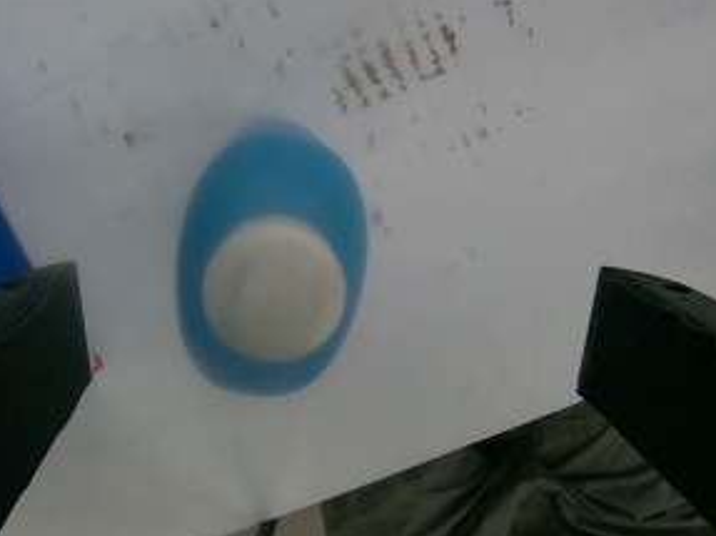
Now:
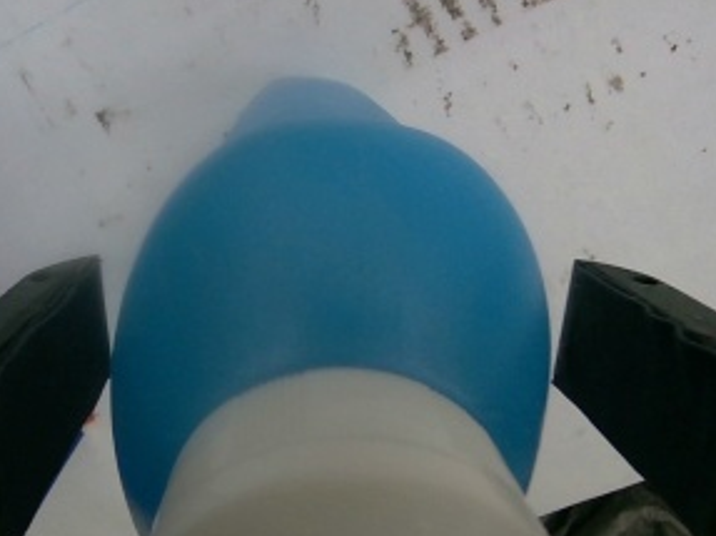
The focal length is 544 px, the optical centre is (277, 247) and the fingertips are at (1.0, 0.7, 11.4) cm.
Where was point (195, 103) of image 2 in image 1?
[195, 132]
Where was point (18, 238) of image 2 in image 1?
[59, 221]
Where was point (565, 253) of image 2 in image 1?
[453, 249]
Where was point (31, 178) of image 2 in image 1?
[72, 178]
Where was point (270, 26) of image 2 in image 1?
[250, 82]
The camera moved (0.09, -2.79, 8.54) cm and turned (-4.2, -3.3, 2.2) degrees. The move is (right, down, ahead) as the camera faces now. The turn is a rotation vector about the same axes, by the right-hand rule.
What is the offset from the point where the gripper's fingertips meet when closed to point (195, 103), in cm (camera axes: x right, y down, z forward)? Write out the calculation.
In image 1: (195, 132)
Lens distortion: small
Without the rotation = (195, 132) rotated by (4.2, 3.3, -2.2) degrees = (220, 93)
Disparity in x = 220 - 195 = 25 px
Pixels from centre = 220 - 277 = -57 px
Depth = (focal length * move right - pixels from centre * move ahead) / disparity = (544 * 0.09 - (-57) * 8.54) / 25 = (48.96 - (-486.78)) / 25 = 535.74 / 25 = 21.4 cm
Right of the camera = (x - centre x) * depth / focal length = (195 - 277) * 21.4 / 544 = -3.2 cm
Down from the camera = (y - centre y) * depth / focal length = (103 - 247) * 21.4 / 544 = -5.7 cm
Offset = (right, down, depth) - fingertips = (-3.2, -5.7, 21.4) - (1.0, 0.7, 11.4) = (-4.2, -6.4, 10.0) cm
Between the fingers? no
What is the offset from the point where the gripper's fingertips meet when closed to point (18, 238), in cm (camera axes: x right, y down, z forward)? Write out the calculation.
In image 1: (59, 221)
Lens distortion: small
Without the rotation = (59, 221) rotated by (4.2, 3.3, -2.2) degrees = (92, 189)
Disparity in x = 92 - 18 = 74 px
Pixels from centre = 92 - 277 = -185 px
Depth = (focal length * move right - pixels from centre * move ahead) / disparity = (544 * 0.09 - (-185) * 8.54) / 74 = (48.96 - (-1579.9)) / 74 = 1628.86 / 74 = 22.0 cm
Right of the camera = (x - centre x) * depth / focal length = (18 - 277) * 22.0 / 544 = -10.5 cm
Down from the camera = (y - centre y) * depth / focal length = (238 - 247) * 22.0 / 544 = -0.4 cm
Offset = (right, down, depth) - fingertips = (-10.5, -0.4, 22.0) - (1.0, 0.7, 11.4) = (-11.5, -1.1, 10.6) cm
Between the fingers? no
